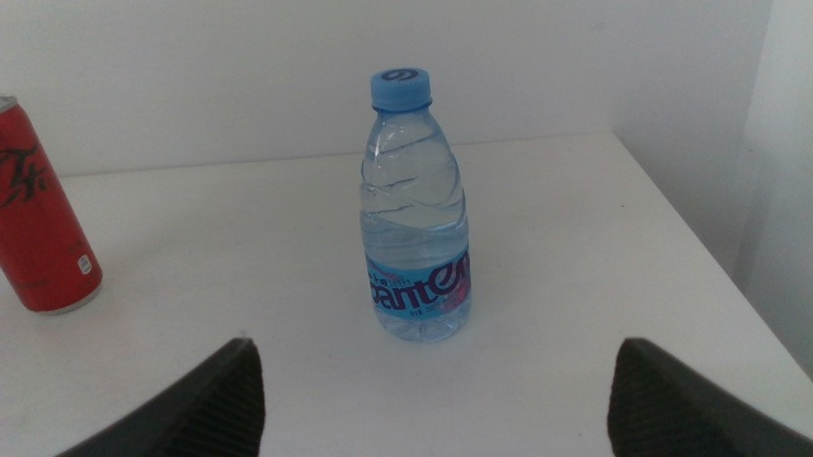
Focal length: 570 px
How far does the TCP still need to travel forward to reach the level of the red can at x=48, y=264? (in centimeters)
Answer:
Close to 27.3 centimeters.
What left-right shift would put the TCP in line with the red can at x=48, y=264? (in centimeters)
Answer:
Roughly 26.1 centimeters left for the red can at x=48, y=264.
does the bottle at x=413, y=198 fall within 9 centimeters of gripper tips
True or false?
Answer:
false
